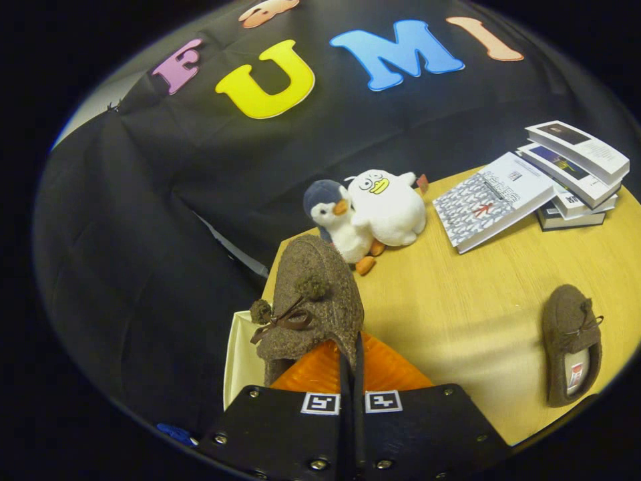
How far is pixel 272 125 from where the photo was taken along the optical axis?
63.7 cm

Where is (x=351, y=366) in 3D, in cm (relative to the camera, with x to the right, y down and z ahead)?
(1.4, 7.6, 9.6)

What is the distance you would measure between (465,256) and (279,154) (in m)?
0.673

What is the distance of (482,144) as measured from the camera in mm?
524

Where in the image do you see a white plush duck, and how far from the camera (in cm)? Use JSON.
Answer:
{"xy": [388, 207], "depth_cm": 41.9}

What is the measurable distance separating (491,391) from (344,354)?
0.295 metres

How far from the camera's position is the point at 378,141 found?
2.050ft

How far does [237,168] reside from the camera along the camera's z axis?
0.761 metres

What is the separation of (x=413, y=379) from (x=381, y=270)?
15.85 inches

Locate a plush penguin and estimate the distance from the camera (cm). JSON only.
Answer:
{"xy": [338, 224], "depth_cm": 45.1}

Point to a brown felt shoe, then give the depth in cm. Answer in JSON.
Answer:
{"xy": [315, 294], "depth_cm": 14.3}

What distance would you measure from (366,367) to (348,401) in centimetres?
2.9

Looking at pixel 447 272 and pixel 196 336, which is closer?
pixel 447 272

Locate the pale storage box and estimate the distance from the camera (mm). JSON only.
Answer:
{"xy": [241, 357], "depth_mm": 314}

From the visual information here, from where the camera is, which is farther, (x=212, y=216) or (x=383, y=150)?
(x=212, y=216)

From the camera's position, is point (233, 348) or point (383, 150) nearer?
point (233, 348)

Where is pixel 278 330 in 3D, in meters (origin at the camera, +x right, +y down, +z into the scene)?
(-0.033, 0.074, 0.145)

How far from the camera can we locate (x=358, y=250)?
0.472m

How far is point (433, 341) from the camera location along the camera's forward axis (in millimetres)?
289

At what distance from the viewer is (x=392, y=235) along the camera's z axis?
44.5cm

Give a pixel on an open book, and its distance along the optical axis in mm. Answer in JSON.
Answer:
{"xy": [495, 207], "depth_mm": 306}

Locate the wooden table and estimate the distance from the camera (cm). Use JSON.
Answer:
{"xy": [485, 294], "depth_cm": 27.9}

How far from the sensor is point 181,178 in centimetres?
79.6
